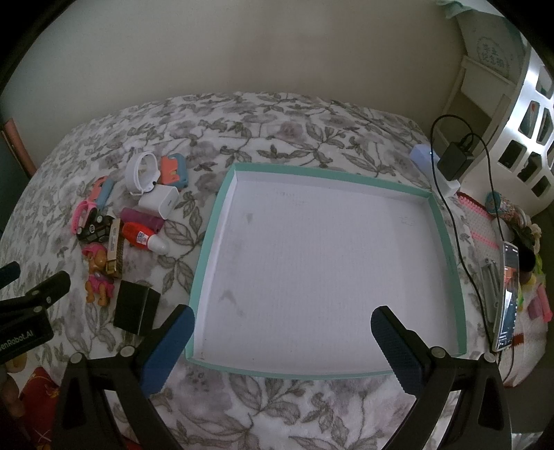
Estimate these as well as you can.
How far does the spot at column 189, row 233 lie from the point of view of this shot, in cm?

It's roughly 24.4 centimetres from the lens.

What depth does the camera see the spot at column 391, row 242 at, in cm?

24.4 centimetres or so.

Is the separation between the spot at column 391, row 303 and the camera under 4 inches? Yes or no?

No.

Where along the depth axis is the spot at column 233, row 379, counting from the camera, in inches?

I'd estimate 6.6 inches.

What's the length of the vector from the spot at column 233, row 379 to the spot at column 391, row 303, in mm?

The distance is about 182 millimetres.

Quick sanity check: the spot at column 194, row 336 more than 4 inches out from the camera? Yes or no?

Yes.

